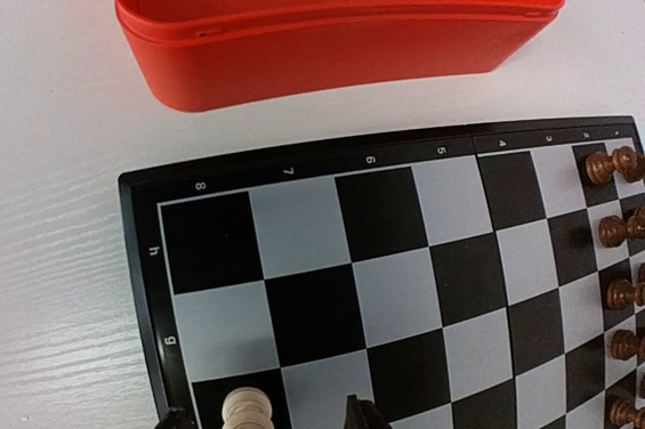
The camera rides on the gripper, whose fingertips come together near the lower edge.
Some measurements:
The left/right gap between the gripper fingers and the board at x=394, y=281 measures 2 inches right.
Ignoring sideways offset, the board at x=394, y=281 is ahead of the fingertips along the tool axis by 2 inches.
